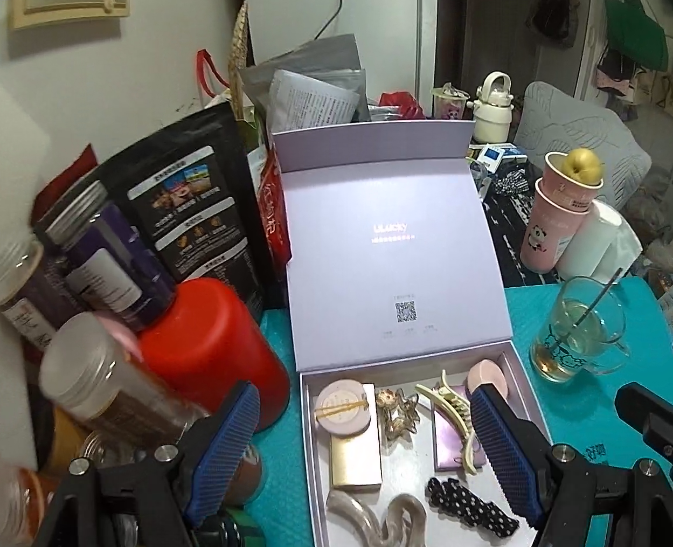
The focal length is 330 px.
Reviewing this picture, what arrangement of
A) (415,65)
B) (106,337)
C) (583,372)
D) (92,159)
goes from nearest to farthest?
(106,337) < (92,159) < (583,372) < (415,65)

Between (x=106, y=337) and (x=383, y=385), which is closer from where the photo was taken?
(x=106, y=337)

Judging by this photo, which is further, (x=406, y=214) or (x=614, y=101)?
(x=614, y=101)

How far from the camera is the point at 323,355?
304 millimetres

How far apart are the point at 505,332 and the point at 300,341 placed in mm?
206

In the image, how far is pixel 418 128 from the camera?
1.076ft

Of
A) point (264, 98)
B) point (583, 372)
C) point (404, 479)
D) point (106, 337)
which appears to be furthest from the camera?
point (264, 98)

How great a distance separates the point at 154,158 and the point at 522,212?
0.586 metres

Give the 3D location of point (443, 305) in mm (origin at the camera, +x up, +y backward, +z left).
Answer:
(-31, -313, -105)

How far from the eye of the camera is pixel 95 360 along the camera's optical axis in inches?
5.46

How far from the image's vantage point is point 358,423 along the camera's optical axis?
26.5cm

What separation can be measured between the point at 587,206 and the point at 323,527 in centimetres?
47.3

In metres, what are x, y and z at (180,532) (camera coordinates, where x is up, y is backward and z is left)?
(-0.053, -0.047, 0.034)

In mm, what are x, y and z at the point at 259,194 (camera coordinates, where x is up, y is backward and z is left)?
(99, -396, 96)

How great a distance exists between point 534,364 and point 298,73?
0.528 metres

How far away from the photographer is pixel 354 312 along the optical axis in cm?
31.4

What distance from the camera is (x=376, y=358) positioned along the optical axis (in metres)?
0.301

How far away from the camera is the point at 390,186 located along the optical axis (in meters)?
0.354

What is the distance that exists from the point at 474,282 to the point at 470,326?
0.154 ft

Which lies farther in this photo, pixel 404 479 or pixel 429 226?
pixel 429 226

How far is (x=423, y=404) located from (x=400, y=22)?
89.7cm

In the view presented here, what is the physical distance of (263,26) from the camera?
68.5 cm

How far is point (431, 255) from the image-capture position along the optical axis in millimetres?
328
